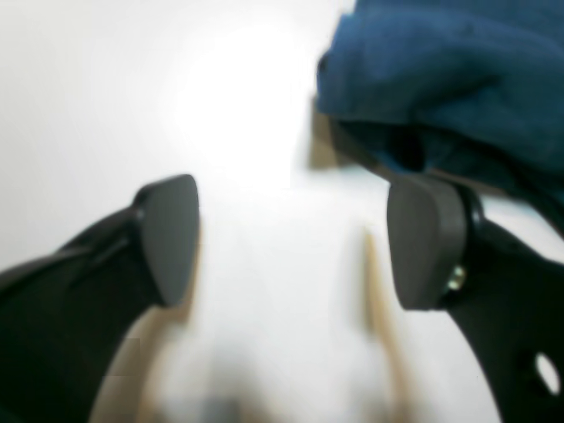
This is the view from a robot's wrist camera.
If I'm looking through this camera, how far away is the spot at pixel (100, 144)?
142 mm
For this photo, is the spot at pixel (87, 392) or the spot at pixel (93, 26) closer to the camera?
the spot at pixel (87, 392)
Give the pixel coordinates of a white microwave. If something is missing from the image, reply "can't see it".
can't see it
